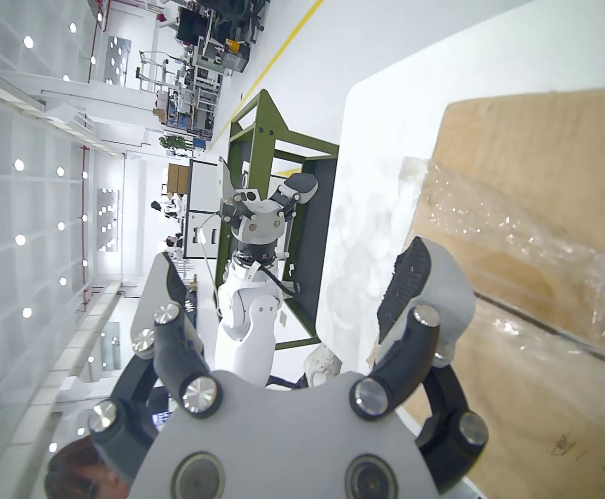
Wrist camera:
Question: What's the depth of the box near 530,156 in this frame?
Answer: That's 108 millimetres.

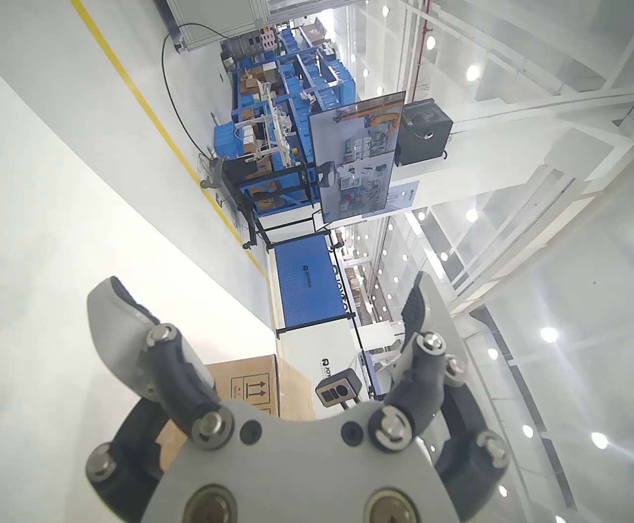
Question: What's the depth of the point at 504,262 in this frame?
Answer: That's 3948 millimetres.

